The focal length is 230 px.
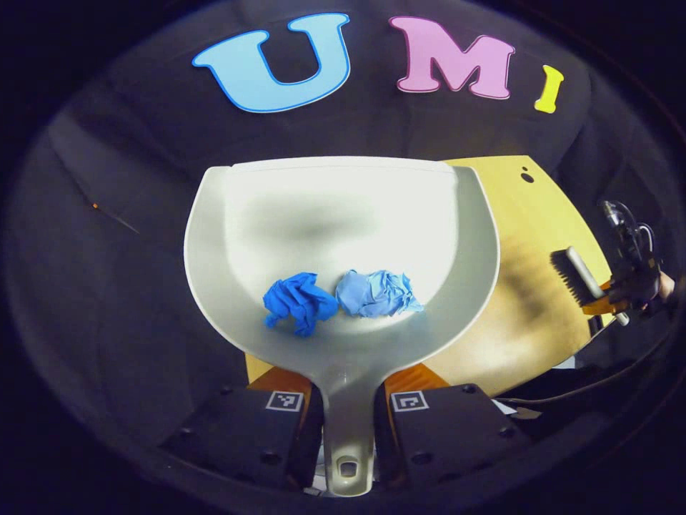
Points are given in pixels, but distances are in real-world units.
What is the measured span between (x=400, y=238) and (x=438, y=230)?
0.088 feet

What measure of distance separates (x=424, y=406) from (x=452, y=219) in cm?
12.7

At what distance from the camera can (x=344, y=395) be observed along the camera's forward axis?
87mm

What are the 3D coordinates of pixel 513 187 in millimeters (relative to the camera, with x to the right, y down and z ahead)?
(546, -263, 553)

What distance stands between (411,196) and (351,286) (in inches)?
2.98

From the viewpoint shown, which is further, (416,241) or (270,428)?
(416,241)

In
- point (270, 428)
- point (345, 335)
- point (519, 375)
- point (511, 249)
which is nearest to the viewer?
point (270, 428)

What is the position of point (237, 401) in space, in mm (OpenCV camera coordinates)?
(-40, 61, 63)

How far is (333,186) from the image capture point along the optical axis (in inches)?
5.34

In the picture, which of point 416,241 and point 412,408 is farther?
point 416,241

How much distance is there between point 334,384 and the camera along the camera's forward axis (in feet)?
0.30

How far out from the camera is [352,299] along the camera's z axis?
0.424 ft

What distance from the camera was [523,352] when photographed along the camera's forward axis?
13.76 inches

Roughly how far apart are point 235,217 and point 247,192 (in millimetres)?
20

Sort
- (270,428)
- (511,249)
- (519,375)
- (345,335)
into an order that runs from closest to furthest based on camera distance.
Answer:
(270,428) < (345,335) < (519,375) < (511,249)

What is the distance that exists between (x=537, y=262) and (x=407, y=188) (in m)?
0.55

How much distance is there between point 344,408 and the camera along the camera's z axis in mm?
81

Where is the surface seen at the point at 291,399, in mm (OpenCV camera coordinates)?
(-20, 60, 69)

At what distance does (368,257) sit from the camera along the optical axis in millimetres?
140

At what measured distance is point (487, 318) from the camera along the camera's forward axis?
0.41 meters

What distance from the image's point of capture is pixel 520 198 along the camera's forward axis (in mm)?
529

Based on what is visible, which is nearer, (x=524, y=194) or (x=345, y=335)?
(x=345, y=335)

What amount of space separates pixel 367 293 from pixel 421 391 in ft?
0.23
